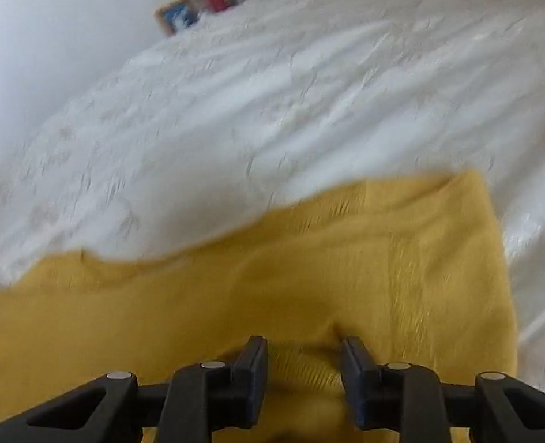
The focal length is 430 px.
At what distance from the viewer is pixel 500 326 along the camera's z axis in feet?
0.540

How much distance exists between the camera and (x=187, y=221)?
0.336 metres

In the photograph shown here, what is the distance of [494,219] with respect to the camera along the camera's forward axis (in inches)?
8.29

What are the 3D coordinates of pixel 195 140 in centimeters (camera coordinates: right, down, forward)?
(-7.9, -8.3, 42.9)

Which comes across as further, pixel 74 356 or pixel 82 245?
pixel 82 245

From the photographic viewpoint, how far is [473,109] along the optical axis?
306 mm

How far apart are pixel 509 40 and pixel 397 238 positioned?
0.270 m

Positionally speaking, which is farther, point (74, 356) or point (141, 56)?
point (141, 56)

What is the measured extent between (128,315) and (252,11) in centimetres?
81.1

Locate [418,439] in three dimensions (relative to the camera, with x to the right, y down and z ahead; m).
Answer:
(0.024, 0.036, 0.061)

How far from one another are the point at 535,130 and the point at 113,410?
30.7cm

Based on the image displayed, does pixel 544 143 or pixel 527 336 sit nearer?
pixel 527 336

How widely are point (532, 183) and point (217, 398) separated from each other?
23.0cm

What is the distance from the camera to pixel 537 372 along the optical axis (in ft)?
0.490

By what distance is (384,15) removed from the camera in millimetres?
503

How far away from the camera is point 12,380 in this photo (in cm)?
26.4

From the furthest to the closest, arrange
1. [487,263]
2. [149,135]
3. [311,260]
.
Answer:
[149,135] → [311,260] → [487,263]

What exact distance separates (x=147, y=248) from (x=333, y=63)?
27.4 centimetres

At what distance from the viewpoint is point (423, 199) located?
242 mm

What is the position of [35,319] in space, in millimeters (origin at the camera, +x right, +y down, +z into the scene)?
(-199, 78, 312)

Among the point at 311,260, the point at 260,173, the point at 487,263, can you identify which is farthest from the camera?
the point at 260,173

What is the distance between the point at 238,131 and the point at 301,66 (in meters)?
0.121

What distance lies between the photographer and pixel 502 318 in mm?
168
